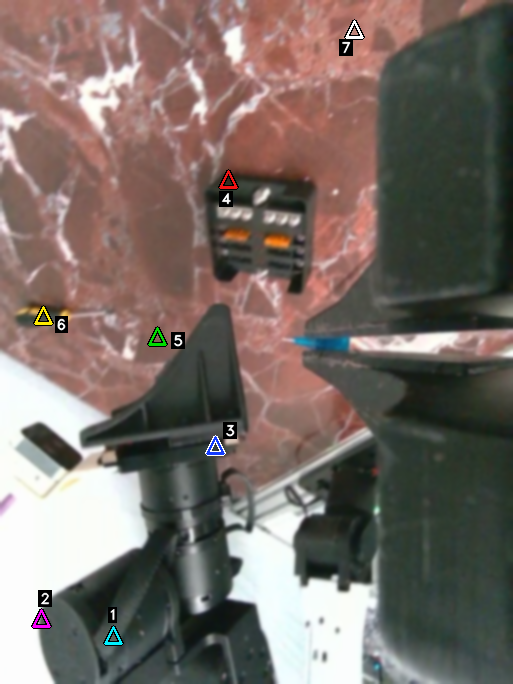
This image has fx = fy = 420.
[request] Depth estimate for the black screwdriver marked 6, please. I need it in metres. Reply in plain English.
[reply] The range from the camera to the black screwdriver marked 6 is 0.531 m.
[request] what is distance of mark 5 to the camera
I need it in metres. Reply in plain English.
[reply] Along the camera's viewing axis, mark 5 is 0.512 m out.
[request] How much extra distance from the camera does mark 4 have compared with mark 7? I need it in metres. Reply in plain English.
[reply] Along the depth axis, mark 4 lies beyond mark 7 by 0.082 m.
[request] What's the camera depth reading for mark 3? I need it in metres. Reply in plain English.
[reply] In this image, the depth of mark 3 is roughly 0.274 m.
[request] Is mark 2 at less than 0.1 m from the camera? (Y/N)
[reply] N
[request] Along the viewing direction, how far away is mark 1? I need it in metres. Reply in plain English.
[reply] Measured from the camera, mark 1 is 0.222 m away.
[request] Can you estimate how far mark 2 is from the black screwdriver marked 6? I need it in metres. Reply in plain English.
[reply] Straight-line distance, the black screwdriver marked 6 to mark 2: 0.376 m.
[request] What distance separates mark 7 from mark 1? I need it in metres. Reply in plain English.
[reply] A straight line from mark 7 to mark 1 would be 0.376 m long.
